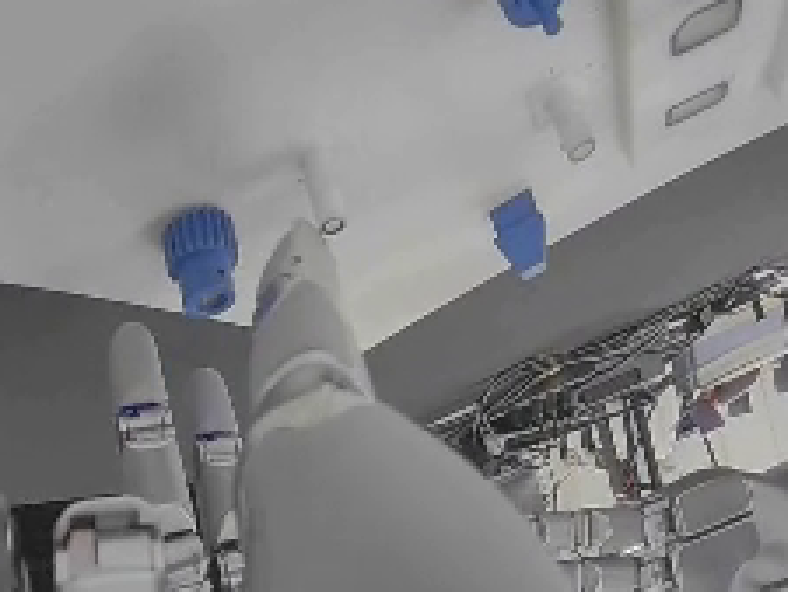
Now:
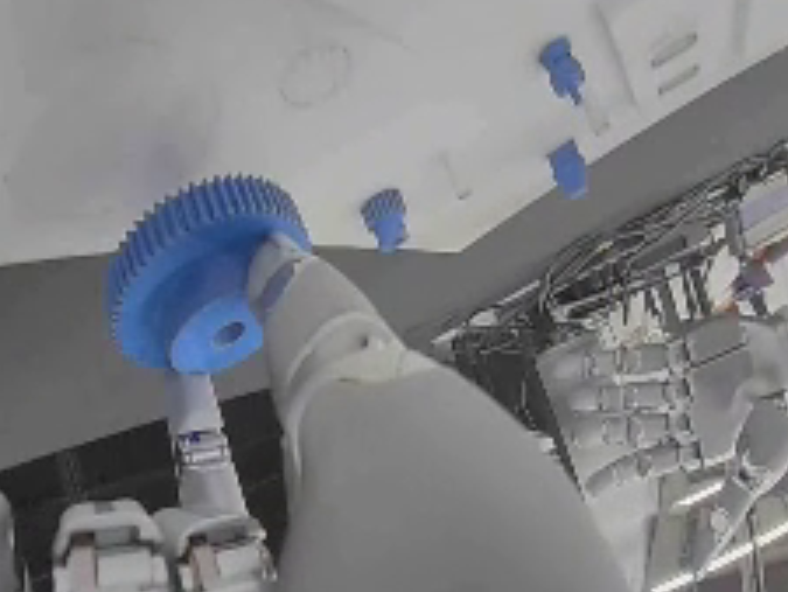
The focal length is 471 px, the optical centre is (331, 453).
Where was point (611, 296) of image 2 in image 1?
[552, 429]
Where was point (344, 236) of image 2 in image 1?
[153, 287]
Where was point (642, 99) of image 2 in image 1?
[641, 131]
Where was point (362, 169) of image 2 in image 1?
[140, 146]
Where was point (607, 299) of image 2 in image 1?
[548, 433]
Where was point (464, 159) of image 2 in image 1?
[348, 172]
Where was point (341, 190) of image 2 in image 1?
[110, 188]
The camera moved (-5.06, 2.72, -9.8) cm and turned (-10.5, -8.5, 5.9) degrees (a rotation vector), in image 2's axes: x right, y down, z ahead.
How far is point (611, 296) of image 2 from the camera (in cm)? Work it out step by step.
Same point in image 1: (552, 429)
Lens distortion: too large to triangulate
Estimated depth ≈ 66.1 cm
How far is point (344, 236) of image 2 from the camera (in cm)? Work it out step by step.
Same point in image 1: (153, 287)
Lens distortion: too large to triangulate
Estimated depth ≈ 24.3 cm
